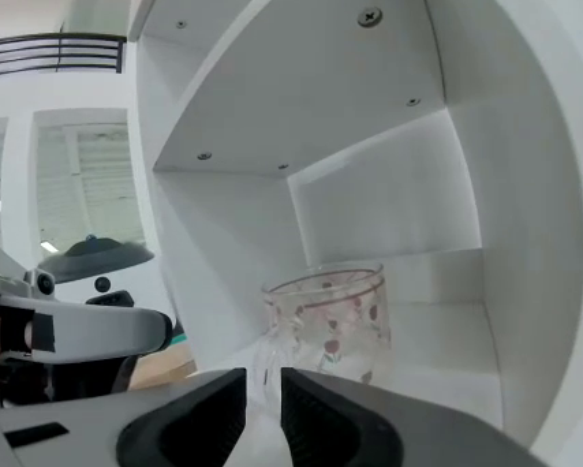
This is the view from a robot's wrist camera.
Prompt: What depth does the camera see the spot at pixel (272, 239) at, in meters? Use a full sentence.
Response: The image puts the spot at pixel (272, 239) at a depth of 0.310 m.

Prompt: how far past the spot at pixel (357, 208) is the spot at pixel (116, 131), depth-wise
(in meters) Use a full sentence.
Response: The spot at pixel (116, 131) is farther from the camera than the spot at pixel (357, 208) by 1.343 m.

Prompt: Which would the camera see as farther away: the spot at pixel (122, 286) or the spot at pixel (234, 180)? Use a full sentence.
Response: Comparing the spot at pixel (122, 286) with the spot at pixel (234, 180), the object at greater depth is the spot at pixel (122, 286).

